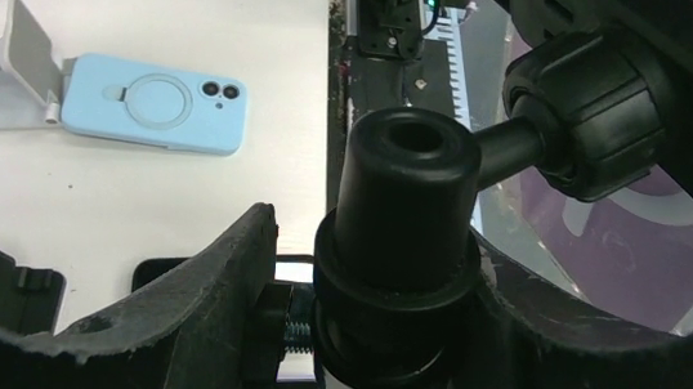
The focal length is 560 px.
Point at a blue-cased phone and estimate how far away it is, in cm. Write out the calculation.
Position in the image: (135, 102)
Edge pixels: (66, 90), (244, 119)
Size in pixels = √((244 − 66)² + (119 − 90)²) = 180 px
True size ≈ 15.1 cm
Distance = focal length × true size ÷ size in pixels = 560 × 15.1 ÷ 180 = 47.0 cm
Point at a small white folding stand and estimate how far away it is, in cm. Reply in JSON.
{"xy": [22, 79], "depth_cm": 40.9}
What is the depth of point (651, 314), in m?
0.13
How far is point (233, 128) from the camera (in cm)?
50.4
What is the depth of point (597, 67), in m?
0.09
